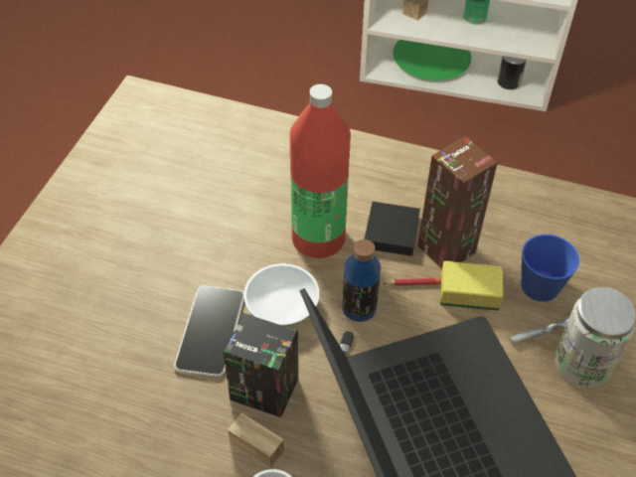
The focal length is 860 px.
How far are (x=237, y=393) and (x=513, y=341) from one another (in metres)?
0.42

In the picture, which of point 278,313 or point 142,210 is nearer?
point 278,313

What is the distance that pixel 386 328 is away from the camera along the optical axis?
1.30 meters

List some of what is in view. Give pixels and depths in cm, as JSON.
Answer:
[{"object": "pen", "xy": [414, 281], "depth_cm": 134.2}, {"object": "sponge", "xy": [471, 285], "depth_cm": 130.2}, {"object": "bottle", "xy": [361, 282], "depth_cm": 122.7}, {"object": "box", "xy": [393, 228], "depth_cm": 139.4}]

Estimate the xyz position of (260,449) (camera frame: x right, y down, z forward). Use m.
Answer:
(-0.075, 0.278, 1.132)

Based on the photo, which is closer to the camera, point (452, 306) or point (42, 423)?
point (42, 423)

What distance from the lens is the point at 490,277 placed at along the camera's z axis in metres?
1.31

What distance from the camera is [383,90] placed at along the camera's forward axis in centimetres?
267.3

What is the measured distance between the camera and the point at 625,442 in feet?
3.87

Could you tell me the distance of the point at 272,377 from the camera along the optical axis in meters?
1.12

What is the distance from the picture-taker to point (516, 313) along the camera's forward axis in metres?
1.32

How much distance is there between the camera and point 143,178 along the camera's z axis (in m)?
1.49

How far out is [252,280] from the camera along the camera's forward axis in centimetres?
131.9

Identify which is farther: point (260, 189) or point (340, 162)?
point (260, 189)

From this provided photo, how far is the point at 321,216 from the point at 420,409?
0.33m

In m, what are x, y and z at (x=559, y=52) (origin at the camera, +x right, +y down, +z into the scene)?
(0.697, -0.537, 2.448)

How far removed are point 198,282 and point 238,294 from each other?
0.07m

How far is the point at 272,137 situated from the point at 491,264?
0.46 meters
